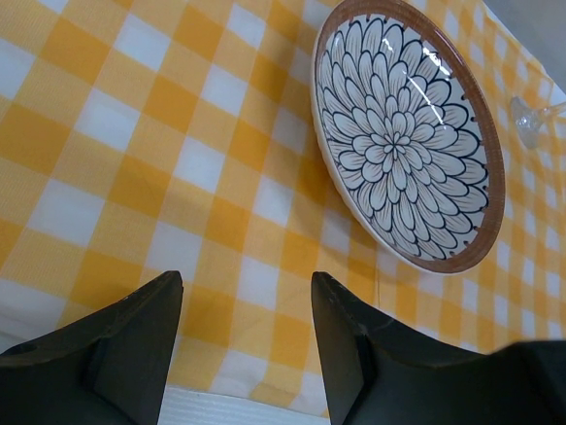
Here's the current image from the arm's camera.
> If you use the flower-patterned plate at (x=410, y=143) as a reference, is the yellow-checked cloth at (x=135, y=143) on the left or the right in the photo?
left
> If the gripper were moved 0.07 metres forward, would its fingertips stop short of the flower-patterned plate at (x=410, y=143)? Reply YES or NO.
YES
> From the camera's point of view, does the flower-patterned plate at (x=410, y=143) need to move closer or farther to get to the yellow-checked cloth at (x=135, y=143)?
closer
